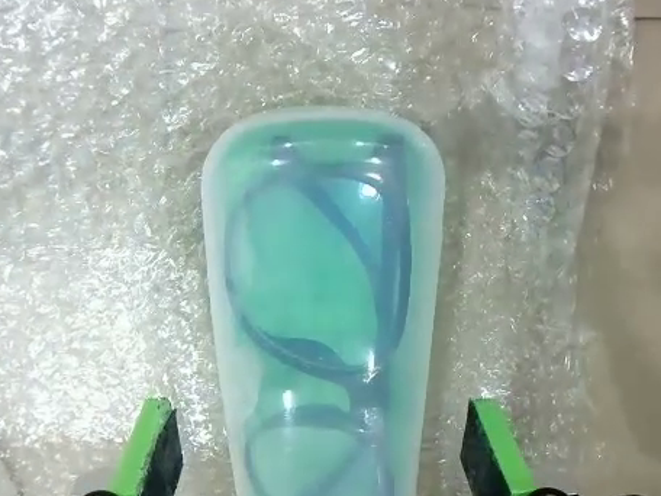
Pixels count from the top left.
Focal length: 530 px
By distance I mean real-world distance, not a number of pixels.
The estimated distance from point (354,451) to point (205,157) is ten centimetres.
The camera is separated from point (199,106) by fourteen centimetres.
The distance from the camera to point (112,390) is seventeen centimetres.
Checking point (566,99) against point (455,295), the one with less depth is point (566,99).
Straight-line distance, point (199,106) to point (566,99): ten centimetres.
Point (112,390) lies at a distance from point (580,237) of about sixteen centimetres.
